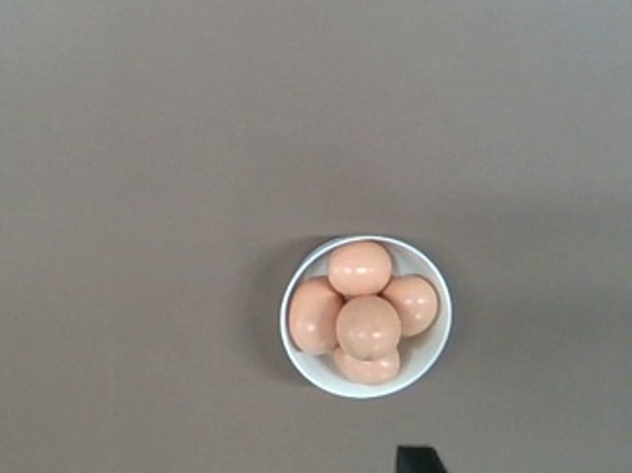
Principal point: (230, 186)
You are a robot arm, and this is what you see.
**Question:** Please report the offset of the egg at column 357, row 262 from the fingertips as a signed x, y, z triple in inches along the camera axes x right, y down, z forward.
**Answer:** (3.8, -0.3, 13.9)

